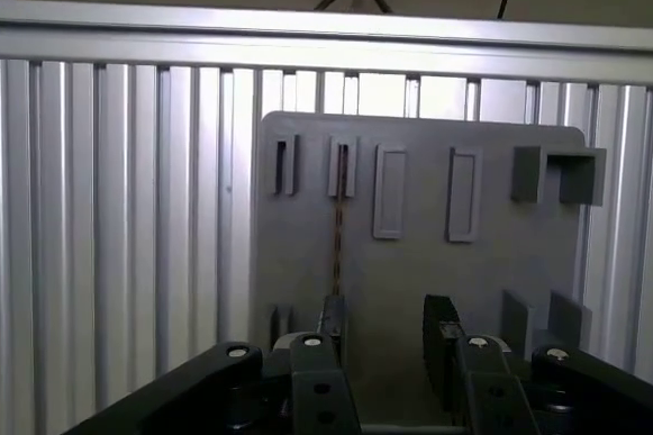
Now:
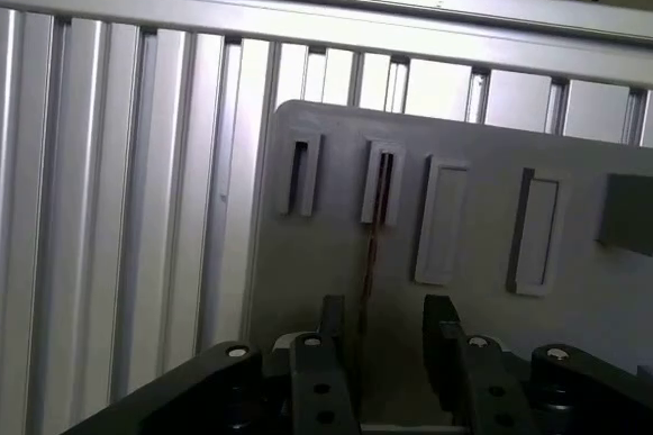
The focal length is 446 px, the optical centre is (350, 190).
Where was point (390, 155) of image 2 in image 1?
[345, 146]
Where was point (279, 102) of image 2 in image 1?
[264, 114]
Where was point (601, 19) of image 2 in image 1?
[502, 31]
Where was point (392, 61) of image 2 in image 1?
[346, 75]
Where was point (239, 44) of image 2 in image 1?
[231, 73]
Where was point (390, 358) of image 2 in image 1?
[362, 297]
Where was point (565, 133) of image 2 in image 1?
[481, 118]
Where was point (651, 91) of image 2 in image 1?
[543, 82]
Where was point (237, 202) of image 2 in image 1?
[239, 192]
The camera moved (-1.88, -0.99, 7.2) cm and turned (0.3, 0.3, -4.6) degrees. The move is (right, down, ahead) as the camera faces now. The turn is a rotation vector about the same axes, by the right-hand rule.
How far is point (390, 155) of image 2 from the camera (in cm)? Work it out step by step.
Match in image 1: (345, 146)
Lens distortion: small
With the camera's turn undone = (345, 146) rotated by (-0.3, -0.3, 4.6) degrees = (346, 148)
Disparity in x = 346 - 390 = -44 px
Pixels from centre = 346 - 350 = -4 px
Depth = (focal length * move right - pixels from centre * move ahead) / disparity = (446 * (-1.88) - (-4) * 7.2) / (-44) = (-838.48 - (-28.8)) / (-44) = -809.68 / (-44) = 18.4 cm
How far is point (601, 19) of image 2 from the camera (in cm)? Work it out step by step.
Match in image 1: (502, 31)
Lens distortion: small
With the camera's turn undone = (502, 31) rotated by (-0.3, -0.3, 4.6) degrees = (511, 46)
Disparity in x = 511 - 601 = -90 px
Pixels from centre = 511 - 350 = 161 px
Depth = (focal length * move right - pixels from centre * move ahead) / disparity = (446 * (-1.88) - 161 * 7.2) / (-90) = (-838.48 - 1159.2) / (-90) = -1997.68 / (-90) = 22.2 cm
